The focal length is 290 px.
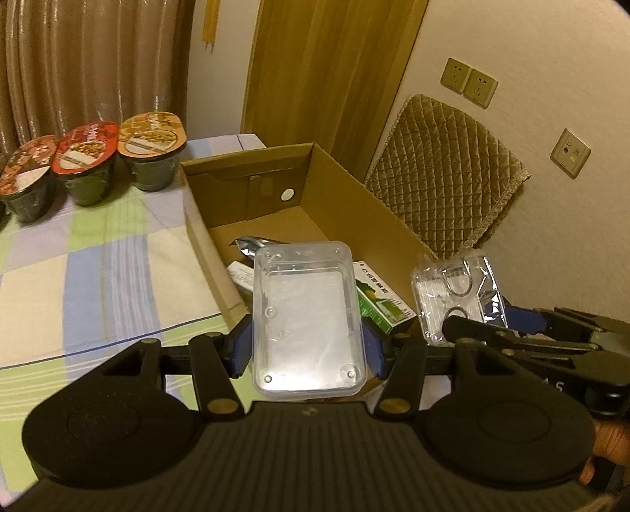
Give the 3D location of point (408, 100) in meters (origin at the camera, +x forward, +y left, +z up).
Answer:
(0.751, -0.296, 0.445)

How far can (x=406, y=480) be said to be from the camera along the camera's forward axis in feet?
0.12

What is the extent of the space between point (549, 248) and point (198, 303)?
0.78 m

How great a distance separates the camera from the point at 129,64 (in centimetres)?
96.0

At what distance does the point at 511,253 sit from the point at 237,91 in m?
0.84

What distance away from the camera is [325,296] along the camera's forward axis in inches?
5.91

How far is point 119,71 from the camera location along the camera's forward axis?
955 millimetres

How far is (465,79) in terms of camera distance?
0.62m

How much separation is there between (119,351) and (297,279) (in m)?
0.28

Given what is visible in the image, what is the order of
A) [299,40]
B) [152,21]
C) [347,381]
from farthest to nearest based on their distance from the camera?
[152,21] > [299,40] > [347,381]

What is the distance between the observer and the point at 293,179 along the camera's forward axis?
473 mm

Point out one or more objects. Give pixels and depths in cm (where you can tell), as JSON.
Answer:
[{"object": "tabletop", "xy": [98, 275], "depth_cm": 34.4}, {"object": "clear plastic case", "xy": [305, 316]}, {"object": "small green carton", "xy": [380, 305], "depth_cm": 34.2}, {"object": "silver foil pouch", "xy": [256, 243]}]

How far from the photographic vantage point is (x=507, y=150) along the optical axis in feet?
1.82

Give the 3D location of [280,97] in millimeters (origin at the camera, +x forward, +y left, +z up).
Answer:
(665, 72, 384)

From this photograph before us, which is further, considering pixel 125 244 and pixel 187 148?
pixel 187 148

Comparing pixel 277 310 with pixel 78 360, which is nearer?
pixel 277 310

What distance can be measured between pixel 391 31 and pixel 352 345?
2.855ft

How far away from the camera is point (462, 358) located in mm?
80
